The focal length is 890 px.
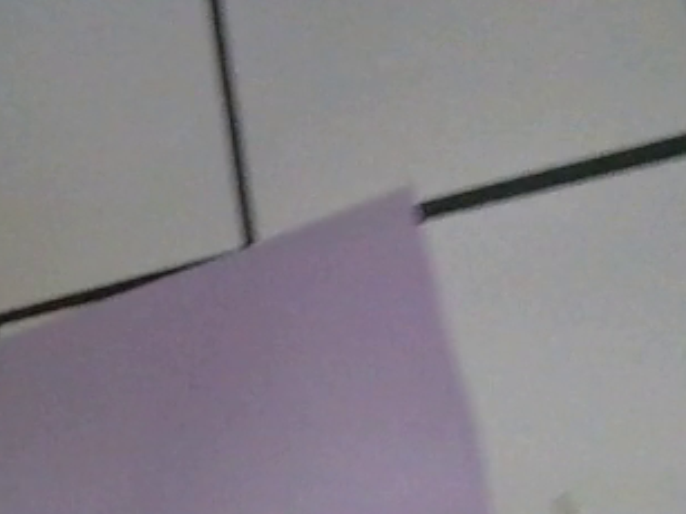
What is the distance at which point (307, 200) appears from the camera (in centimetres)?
19.2

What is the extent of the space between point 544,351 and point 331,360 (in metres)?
0.047

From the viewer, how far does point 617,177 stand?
0.156 m

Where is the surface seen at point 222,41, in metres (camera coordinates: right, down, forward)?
(-0.028, -0.049, 0.205)

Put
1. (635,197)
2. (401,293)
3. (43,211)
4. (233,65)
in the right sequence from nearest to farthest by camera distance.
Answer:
(635,197)
(401,293)
(233,65)
(43,211)

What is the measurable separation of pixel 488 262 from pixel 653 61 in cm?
4.4

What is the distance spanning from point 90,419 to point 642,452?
5.55 inches

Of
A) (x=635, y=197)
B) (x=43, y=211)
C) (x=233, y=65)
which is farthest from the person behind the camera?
(x=43, y=211)

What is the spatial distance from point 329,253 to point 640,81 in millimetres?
69

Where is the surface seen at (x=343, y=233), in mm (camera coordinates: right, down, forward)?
(0, -5, 186)

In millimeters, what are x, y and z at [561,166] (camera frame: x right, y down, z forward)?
(39, -16, 162)

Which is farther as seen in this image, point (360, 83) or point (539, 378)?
point (360, 83)

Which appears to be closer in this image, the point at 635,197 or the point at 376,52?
the point at 635,197

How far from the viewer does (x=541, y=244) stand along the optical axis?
163mm

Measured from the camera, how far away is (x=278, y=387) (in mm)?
195

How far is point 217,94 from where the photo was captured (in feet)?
0.675

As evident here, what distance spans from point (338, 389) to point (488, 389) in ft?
0.111

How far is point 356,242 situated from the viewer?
18.5 cm

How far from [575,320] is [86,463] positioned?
0.138 meters

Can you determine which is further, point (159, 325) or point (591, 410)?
point (159, 325)

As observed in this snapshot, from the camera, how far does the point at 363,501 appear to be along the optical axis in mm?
183

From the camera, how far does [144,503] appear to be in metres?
0.217

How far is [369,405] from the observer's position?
7.17 inches
